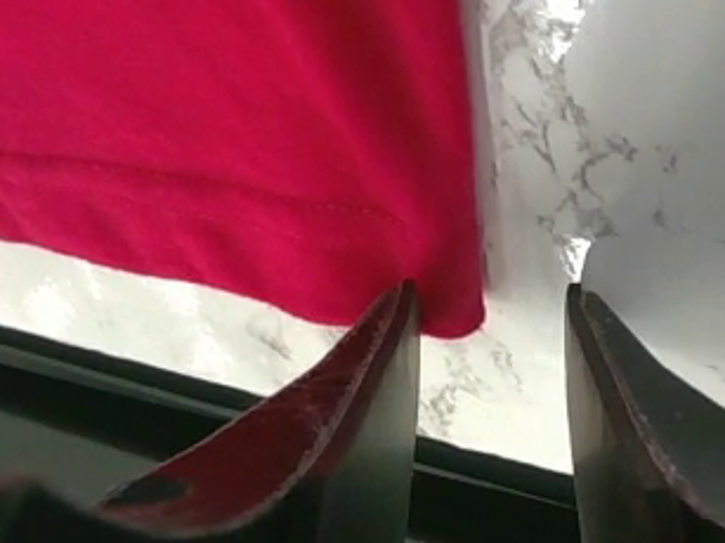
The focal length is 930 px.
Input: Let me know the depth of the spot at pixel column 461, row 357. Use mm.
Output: 173
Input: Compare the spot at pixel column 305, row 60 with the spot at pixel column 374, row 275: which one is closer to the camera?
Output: spot at pixel column 305, row 60
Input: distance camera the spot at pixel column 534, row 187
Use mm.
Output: 140
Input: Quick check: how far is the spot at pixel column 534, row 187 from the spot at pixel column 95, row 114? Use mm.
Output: 80
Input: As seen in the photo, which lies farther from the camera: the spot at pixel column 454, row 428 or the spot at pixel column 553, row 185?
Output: spot at pixel column 454, row 428
